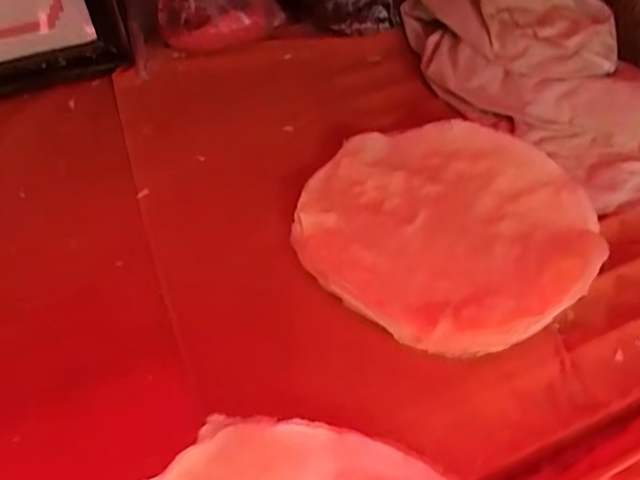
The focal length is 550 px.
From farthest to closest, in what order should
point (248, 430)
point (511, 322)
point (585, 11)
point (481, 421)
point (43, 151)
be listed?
point (585, 11) → point (43, 151) → point (511, 322) → point (481, 421) → point (248, 430)

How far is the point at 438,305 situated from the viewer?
23.38 inches

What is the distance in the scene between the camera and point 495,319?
1.911 ft

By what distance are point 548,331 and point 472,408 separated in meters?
0.127

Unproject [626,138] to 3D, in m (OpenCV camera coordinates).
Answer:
(0.430, -0.142, 0.778)

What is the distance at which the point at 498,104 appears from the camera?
0.833 metres

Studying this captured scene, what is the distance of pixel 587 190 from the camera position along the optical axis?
713 millimetres

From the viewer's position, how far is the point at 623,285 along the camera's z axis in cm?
63.2

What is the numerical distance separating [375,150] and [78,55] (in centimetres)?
42.2

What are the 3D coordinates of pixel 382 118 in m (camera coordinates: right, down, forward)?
(0.093, -0.180, 0.823)

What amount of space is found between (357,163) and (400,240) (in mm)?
128

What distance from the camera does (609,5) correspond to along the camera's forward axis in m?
0.875

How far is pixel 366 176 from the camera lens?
70.6 centimetres

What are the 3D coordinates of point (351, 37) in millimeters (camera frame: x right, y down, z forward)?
(52, -337, 922)

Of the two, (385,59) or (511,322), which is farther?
(385,59)

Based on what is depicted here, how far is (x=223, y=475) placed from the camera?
0.423m

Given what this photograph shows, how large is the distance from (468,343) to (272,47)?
52.2cm

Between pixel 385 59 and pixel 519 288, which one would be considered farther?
pixel 385 59

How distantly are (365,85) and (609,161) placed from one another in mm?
365

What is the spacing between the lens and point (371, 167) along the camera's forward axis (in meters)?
0.718

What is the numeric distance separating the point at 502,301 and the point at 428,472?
20.4 centimetres

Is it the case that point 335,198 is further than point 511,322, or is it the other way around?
point 335,198

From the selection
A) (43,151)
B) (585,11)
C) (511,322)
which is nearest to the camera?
(511,322)
